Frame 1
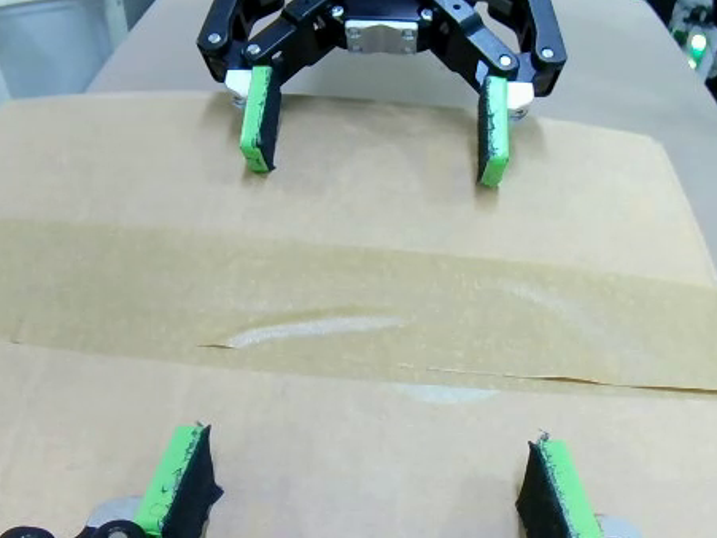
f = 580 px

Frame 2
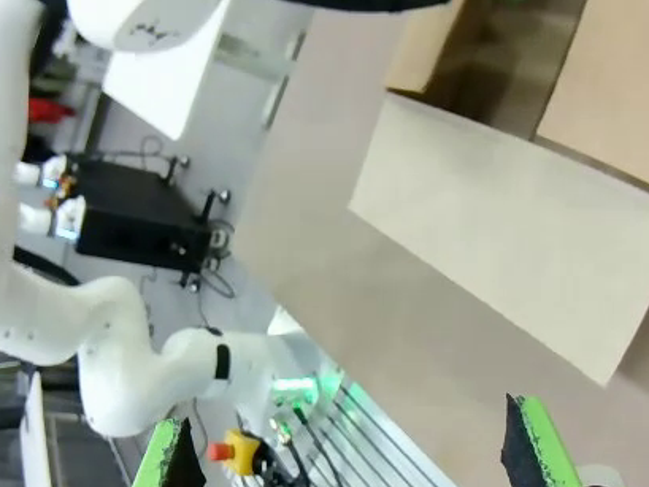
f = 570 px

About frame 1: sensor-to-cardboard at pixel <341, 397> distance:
15 cm
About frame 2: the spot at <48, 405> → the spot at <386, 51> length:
302 cm
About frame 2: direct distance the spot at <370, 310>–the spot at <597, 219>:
36 cm
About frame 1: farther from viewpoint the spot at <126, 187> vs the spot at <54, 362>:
The spot at <126, 187>
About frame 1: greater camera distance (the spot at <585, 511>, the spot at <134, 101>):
The spot at <134, 101>
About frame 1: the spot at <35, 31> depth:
95 cm
